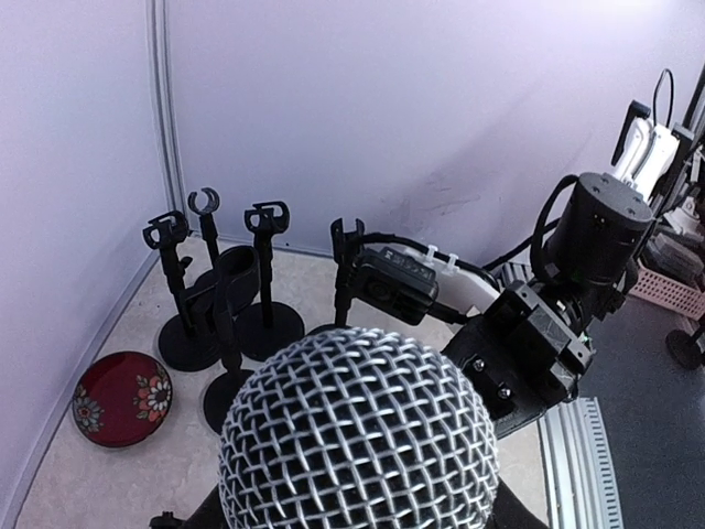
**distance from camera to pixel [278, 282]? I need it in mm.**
Around 701 mm.

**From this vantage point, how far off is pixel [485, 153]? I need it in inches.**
Roughly 26.1 in from the viewpoint.

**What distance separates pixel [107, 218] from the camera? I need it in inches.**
22.2 in or so.

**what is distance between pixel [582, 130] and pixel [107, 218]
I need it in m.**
About 0.850 m apart.

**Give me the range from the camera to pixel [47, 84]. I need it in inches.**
About 14.1 in from the camera.

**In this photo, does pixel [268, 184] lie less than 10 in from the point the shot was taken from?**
nope

